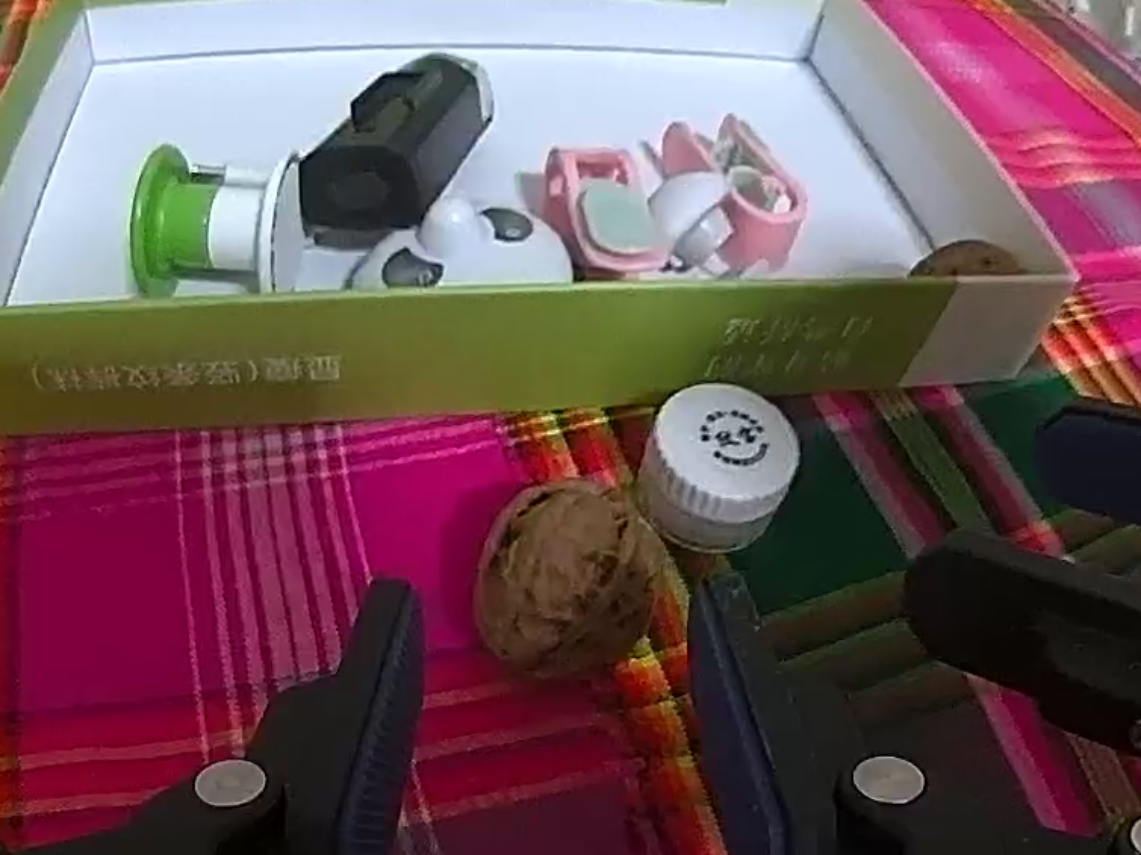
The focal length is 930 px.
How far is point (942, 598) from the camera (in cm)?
10.8
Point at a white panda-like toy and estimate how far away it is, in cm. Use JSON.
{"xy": [472, 245], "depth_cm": 18.5}
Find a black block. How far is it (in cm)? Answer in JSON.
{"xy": [395, 138], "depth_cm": 18.9}
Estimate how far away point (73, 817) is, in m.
0.118
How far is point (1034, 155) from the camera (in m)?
0.293
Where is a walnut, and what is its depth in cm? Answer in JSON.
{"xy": [571, 577], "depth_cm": 13.4}
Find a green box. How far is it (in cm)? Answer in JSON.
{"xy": [404, 368], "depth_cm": 16.8}
